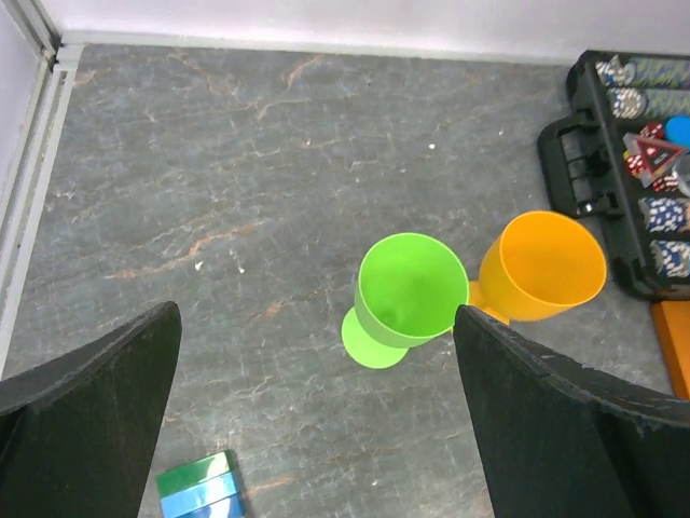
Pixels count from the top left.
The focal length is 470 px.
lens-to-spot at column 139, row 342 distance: 11.3 cm.
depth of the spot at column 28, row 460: 7.0 cm.
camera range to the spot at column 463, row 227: 56.0 cm.
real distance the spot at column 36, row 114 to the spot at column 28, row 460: 66.5 cm.
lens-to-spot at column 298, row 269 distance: 51.9 cm.
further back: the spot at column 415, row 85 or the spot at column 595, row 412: The spot at column 415, row 85.
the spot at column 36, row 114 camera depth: 58.7 cm.
